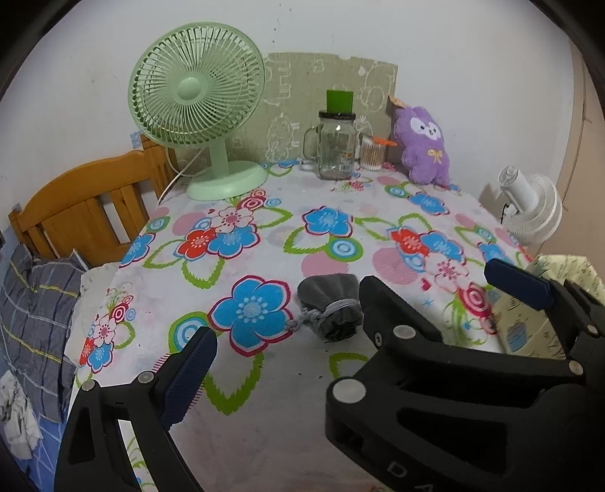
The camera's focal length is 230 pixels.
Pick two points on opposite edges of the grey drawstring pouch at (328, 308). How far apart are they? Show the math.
True size ~ 5.7 cm
Endpoints: (321, 337), (337, 274)
Size in pixels = sqrt((337 - 321)**2 + (337 - 274)**2) = 65 px
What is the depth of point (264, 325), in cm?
21.0
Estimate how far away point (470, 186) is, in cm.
64.2
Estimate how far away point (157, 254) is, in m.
0.28
